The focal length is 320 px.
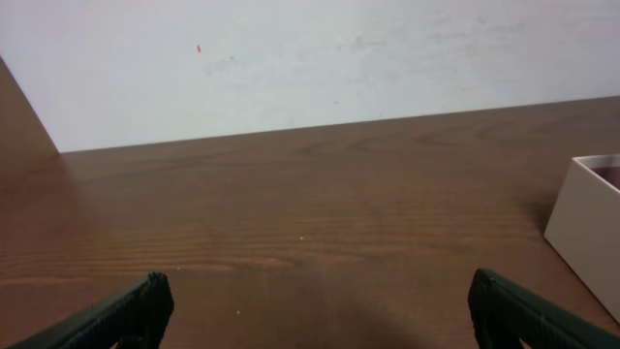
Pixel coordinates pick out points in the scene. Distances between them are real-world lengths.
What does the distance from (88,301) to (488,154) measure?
0.529 m

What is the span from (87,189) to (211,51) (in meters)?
0.306

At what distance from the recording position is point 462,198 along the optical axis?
0.383 meters

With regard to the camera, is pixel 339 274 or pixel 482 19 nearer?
pixel 339 274

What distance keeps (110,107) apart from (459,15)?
645mm

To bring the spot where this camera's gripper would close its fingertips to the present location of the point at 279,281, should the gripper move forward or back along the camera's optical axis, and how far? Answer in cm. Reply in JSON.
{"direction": "forward", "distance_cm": 21.1}

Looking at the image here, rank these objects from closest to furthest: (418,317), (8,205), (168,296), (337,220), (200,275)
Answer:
(168,296) → (418,317) → (200,275) → (337,220) → (8,205)

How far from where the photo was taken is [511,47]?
1.763ft

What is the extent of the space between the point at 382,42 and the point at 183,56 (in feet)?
1.129

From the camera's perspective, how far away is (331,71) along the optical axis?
55.9 centimetres

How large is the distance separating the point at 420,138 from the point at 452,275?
28.9cm

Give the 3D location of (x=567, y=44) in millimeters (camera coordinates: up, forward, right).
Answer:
(225, 536, 438)

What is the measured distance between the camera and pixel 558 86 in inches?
22.60

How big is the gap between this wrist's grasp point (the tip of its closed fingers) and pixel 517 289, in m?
0.055

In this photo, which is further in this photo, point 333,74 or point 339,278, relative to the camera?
point 333,74

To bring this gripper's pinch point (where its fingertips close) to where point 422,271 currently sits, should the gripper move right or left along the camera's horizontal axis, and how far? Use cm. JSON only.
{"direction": "right", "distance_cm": 10.5}

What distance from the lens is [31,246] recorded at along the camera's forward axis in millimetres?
395

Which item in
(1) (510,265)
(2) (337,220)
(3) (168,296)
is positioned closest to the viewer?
(3) (168,296)

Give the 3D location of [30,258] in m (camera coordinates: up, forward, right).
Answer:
(-0.101, 0.377, -0.341)

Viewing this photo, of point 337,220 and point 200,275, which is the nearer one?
point 200,275

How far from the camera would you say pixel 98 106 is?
1.944ft

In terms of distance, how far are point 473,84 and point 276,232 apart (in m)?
0.457

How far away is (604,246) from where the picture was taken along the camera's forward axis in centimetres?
24.0

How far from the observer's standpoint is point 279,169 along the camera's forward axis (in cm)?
49.3

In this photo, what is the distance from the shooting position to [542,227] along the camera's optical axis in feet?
1.075

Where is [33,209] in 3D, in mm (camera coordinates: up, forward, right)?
(-53, 470, -421)

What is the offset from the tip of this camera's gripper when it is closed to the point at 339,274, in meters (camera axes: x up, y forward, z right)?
(-0.063, 0.210, 0.027)
